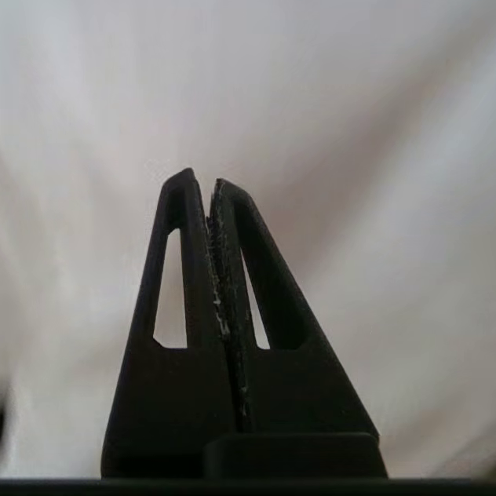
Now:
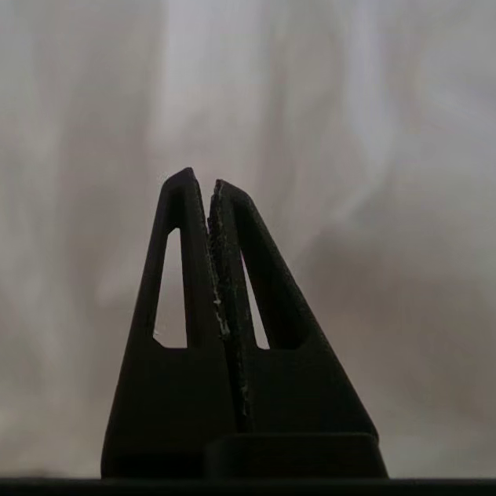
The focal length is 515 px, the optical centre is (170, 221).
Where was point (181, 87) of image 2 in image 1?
out of view
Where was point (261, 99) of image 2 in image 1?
out of view
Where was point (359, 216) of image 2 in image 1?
out of view
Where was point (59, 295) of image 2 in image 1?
out of view
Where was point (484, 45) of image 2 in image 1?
out of view
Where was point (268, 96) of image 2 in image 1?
out of view
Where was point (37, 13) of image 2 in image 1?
out of view
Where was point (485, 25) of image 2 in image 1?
out of view
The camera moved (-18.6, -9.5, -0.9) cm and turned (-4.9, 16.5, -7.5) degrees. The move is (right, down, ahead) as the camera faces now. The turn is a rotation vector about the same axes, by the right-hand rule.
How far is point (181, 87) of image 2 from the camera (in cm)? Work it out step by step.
Match in image 1: out of view, so can't triangulate
Depth ~ 18.0 cm
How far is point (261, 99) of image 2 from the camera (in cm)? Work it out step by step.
Match in image 1: out of view, so can't triangulate
Depth ~ 17.6 cm
